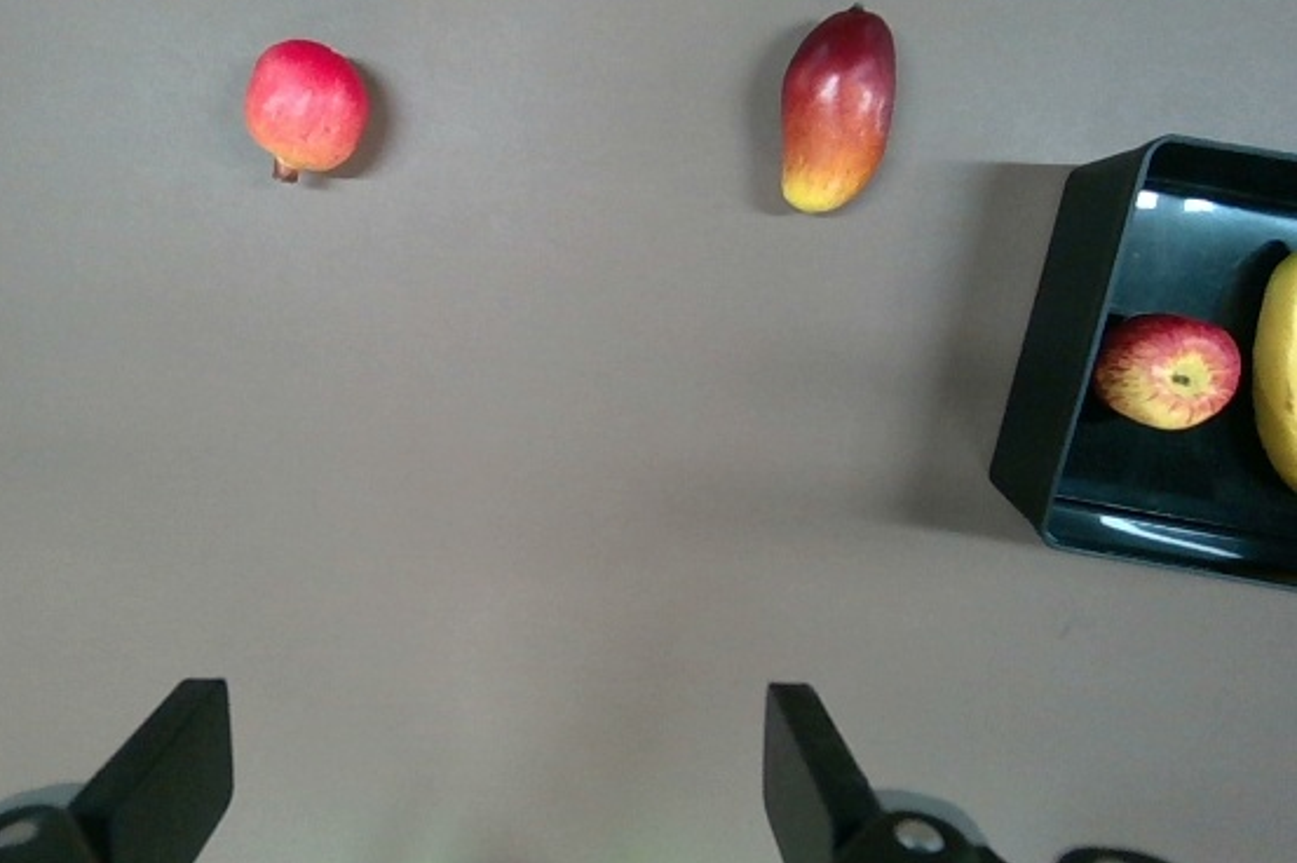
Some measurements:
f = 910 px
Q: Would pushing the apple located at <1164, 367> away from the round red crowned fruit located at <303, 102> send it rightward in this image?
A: yes
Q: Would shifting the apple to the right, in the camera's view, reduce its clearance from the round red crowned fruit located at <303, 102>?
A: no
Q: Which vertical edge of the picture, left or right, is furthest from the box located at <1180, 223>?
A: left
